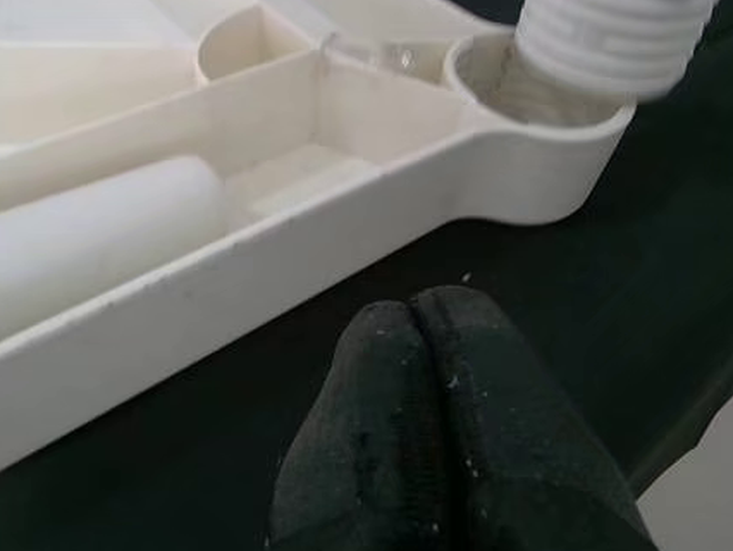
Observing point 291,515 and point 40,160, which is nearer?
point 291,515

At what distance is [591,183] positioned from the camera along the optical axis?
0.219 m

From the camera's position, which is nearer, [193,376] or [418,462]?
[418,462]

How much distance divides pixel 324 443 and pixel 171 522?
0.345 ft

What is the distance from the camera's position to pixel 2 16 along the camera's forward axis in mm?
279

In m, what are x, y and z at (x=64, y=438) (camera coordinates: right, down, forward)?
(-0.072, 0.039, 0.170)

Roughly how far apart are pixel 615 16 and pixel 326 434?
15.4cm

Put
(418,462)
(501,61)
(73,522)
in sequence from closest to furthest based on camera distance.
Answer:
(418,462)
(73,522)
(501,61)

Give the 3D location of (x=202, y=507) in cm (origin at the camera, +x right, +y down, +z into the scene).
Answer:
(-3.7, 5.2, 16.0)

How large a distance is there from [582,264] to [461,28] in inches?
3.66

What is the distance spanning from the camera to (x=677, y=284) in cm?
21.8

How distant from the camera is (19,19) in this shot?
278 millimetres

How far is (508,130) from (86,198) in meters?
0.111

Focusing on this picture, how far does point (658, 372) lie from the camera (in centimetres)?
19.7

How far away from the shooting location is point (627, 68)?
0.188 meters

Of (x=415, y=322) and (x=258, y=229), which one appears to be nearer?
(x=415, y=322)

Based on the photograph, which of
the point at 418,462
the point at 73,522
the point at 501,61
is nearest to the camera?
the point at 418,462

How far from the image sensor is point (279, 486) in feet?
0.230

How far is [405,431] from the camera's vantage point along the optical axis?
65 mm

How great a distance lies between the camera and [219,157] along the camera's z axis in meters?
0.222

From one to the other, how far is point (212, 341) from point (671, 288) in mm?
139

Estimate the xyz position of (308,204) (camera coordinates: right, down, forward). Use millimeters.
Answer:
(-14, -17, 171)

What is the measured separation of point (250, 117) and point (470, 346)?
0.535 feet
